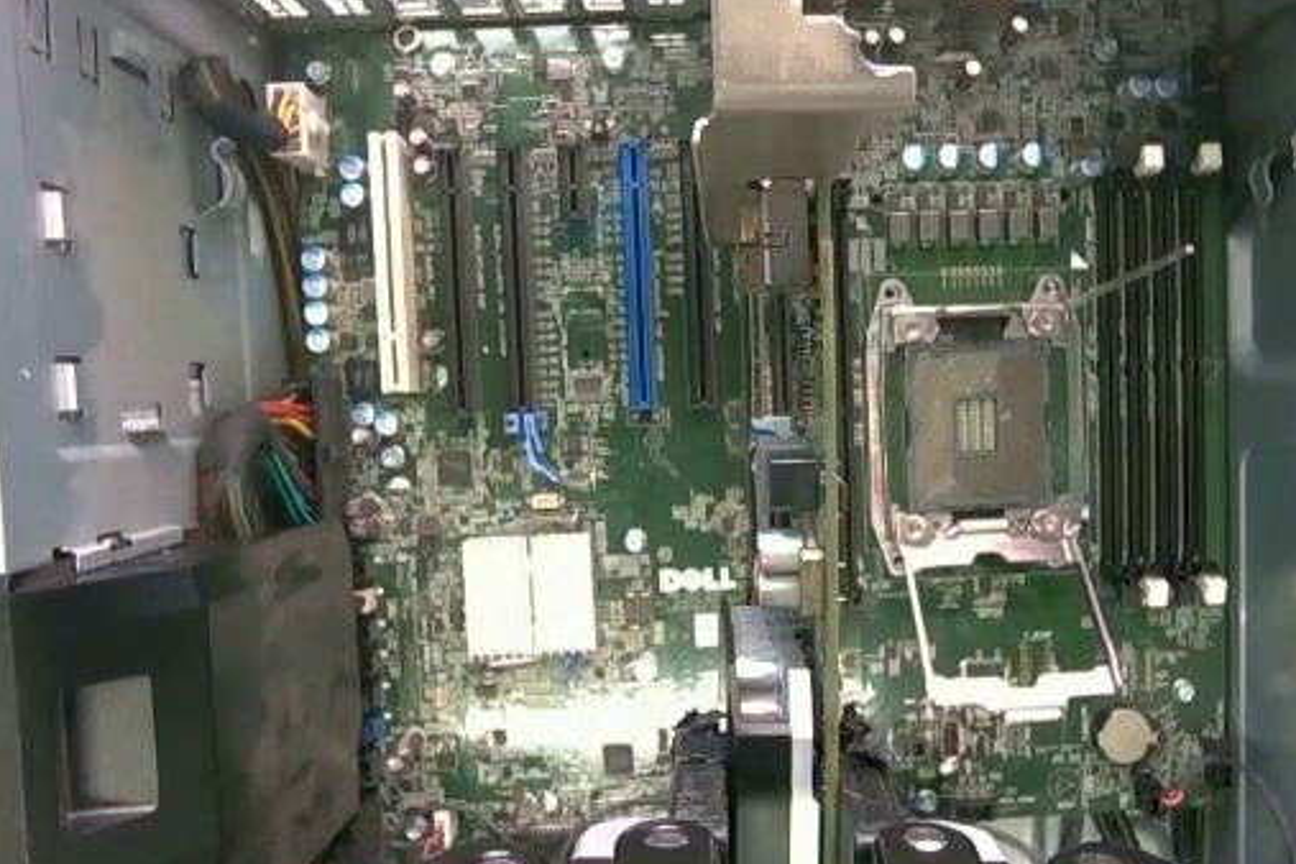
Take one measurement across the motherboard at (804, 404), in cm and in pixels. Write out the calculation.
True size: about 30.4 cm
Edge pixels: (353, 429), (1223, 381)
Size in the image = sqrt((1223 - 353)^2 + (429 - 381)^2) = 871 px
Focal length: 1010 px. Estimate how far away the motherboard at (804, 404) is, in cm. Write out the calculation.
Depth = focal length * true size / size in the image = 1010 * 30.4 / 871 = 35.3 cm
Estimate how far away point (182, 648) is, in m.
0.230
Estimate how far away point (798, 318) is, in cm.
34.8
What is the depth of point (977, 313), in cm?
34.8
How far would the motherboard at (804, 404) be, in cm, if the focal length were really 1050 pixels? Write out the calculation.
Depth = focal length * true size / size in the image = 1050 * 30.4 / 871 = 36.6 cm
